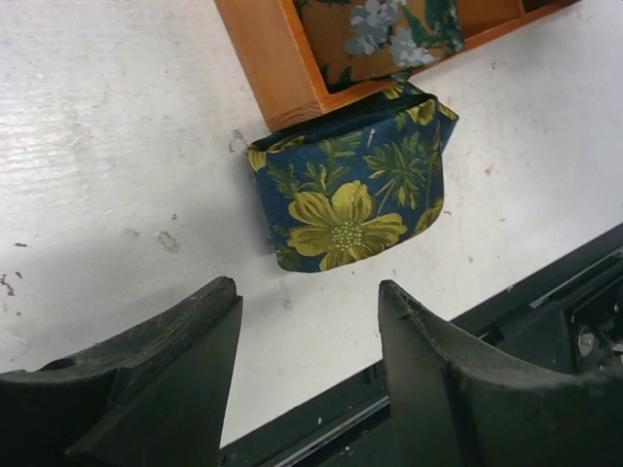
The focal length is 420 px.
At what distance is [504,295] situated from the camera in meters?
0.34

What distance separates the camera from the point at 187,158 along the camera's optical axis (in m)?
0.20

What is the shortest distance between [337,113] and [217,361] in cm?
12.4

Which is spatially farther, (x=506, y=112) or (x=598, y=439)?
(x=506, y=112)

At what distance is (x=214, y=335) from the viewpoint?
0.379 feet

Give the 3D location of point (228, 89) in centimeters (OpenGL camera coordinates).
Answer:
(-4.1, 7.1, -20.9)

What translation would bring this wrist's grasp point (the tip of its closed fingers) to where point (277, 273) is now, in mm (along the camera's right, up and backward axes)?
(-16, -3, -78)

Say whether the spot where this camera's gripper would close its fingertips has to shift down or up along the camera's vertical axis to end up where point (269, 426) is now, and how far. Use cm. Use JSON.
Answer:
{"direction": "down", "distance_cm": 8.6}

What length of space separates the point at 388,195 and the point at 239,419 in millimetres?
138

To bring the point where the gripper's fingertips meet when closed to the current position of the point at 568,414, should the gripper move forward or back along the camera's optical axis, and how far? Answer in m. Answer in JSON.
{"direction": "back", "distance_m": 0.111}

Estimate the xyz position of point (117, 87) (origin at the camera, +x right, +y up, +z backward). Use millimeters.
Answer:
(-83, 63, -183)

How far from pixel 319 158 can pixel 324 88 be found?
0.114 ft

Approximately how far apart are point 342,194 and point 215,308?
3.13 inches

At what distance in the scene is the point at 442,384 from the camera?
6.7cm

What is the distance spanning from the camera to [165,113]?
194 mm

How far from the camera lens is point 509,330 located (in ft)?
1.13

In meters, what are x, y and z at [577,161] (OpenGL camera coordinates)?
(0.256, 0.070, -0.397)

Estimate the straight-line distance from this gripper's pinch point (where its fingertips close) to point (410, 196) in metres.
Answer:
0.07

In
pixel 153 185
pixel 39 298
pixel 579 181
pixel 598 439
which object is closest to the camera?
pixel 598 439

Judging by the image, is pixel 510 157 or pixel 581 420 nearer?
pixel 581 420

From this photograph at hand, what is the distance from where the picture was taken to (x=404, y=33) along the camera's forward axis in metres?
0.16

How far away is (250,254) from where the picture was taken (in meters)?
0.22

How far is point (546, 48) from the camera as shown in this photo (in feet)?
1.19

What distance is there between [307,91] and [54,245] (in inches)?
4.81

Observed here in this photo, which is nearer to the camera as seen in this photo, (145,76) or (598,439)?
(598,439)

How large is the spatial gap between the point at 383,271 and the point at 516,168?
0.541 feet

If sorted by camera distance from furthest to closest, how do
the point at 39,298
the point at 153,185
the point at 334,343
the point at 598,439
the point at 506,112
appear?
the point at 506,112
the point at 334,343
the point at 153,185
the point at 39,298
the point at 598,439
